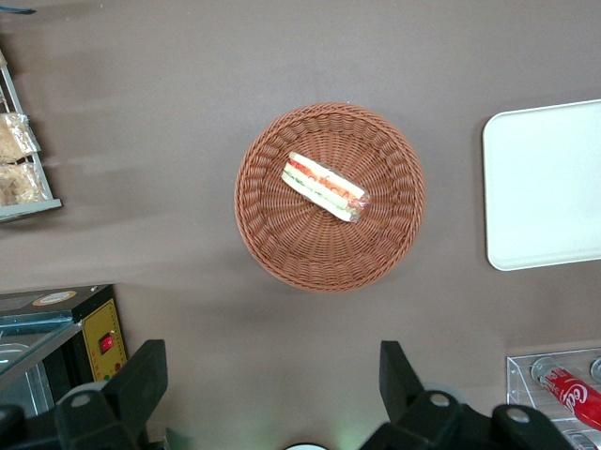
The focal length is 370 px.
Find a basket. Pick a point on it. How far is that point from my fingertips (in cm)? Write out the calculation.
Where the fingertips would meet: pixel (276, 346), depth ≈ 16.3 cm
Basket: pixel (283, 253), depth ≈ 61.2 cm
Forward = object depth - fingertip depth = 61.2 - 16.3 = 44.9 cm
Right of the fingertips ≈ -2.1 cm
Down from the fingertips ≈ -1.3 cm
Total distance = √(forward² + right² + down²) = √(44.9² + (-2.1)² + (-1.3)²) = 45.0 cm
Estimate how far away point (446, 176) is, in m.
0.604
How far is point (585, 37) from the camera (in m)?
0.562
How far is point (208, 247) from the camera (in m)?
0.630
